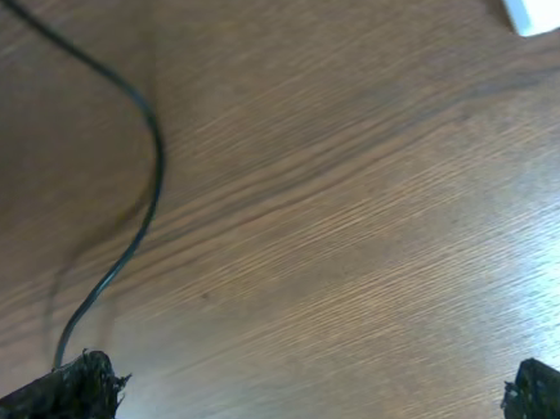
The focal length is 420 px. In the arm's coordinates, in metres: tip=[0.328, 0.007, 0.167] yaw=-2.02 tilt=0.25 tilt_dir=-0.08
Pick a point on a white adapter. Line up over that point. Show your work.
White adapter: at (542, 12)
Going straight down, the gripper lands at: (344, 225)
Error right in the image: about 0.101 m
Error up in the image: about 0.118 m
Image right, in the arm's axes = (cos(yaw), sin(yaw)) = (cos(-2.02), sin(-2.02)) = (-0.434, -0.901)
Image up, in the arm's axes = (-sin(yaw), cos(yaw)) = (0.901, -0.434)
Move = error right * image right + error up * image up = 0.101 * (-0.434, -0.901) + 0.118 * (0.901, -0.434) = (0.062, -0.142) m
New position = tip + move = (0.328, 0.007) + (0.062, -0.142) = (0.390, -0.135) m
Length of the move = sqrt(0.062^2 + (-0.142)^2) = 0.155 m
Lined up before moving (within 0.02 m)? 0.155 >= 0.02, so no
